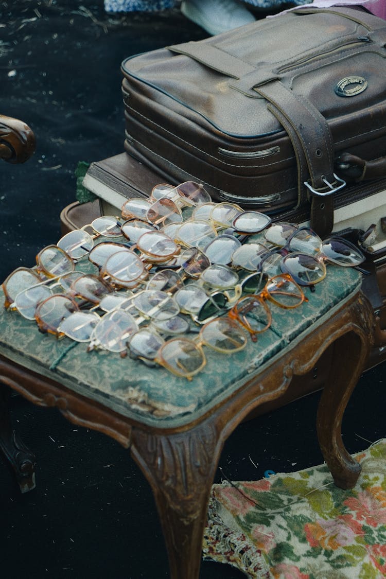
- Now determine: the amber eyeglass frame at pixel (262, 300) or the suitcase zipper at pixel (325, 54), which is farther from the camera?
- The suitcase zipper is the farther one.
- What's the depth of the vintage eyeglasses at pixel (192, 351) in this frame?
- It's roughly 141.3 centimetres from the lens.
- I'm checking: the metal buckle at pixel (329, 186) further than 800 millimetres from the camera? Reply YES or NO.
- YES
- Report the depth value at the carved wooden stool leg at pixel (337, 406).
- The depth is 174.5 centimetres.
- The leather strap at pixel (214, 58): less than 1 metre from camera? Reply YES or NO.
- NO
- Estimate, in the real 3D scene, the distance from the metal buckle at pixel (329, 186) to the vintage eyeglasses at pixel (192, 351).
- The distance is about 57.1 centimetres.
